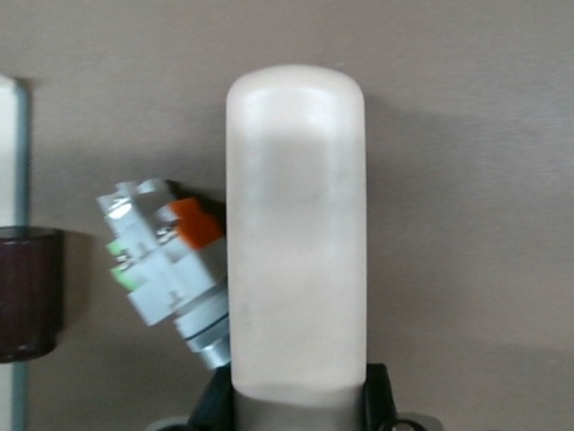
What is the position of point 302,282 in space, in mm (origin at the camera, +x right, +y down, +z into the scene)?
(4, 17, 129)

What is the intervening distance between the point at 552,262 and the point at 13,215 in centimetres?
22.4

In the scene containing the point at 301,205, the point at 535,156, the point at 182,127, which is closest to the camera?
the point at 301,205

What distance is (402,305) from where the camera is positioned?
0.20 meters

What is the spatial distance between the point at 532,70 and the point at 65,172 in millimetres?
193

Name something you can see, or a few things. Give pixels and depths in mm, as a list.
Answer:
- beige brush (295, 234): 128 mm
- small dark block (17, 290): 203 mm

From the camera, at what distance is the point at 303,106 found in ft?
0.41

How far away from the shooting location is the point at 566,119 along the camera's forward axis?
0.17 m

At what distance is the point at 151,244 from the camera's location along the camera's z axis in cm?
17.8

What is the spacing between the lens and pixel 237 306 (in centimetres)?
13.5

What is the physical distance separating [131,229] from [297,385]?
0.09 metres

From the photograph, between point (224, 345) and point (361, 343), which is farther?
point (224, 345)

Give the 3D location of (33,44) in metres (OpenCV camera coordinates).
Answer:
(-0.105, -0.071, 0.214)

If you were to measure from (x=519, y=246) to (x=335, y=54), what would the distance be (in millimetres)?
103

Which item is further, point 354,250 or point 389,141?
point 389,141

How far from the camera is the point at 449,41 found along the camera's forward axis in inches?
7.11

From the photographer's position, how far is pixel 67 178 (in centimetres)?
21.9

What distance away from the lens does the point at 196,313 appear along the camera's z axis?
0.18m
